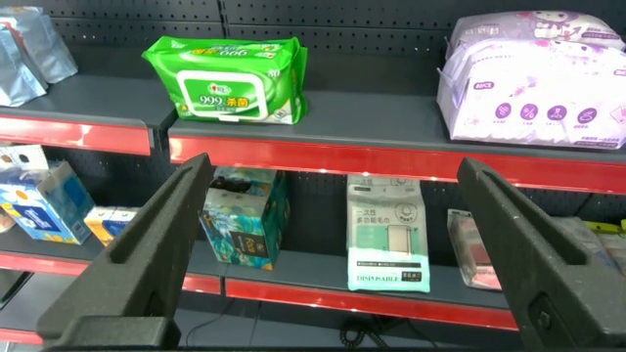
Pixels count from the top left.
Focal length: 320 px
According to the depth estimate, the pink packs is 365 mm from the camera.
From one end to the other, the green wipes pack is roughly 186 mm.
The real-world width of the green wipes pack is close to 108 mm.
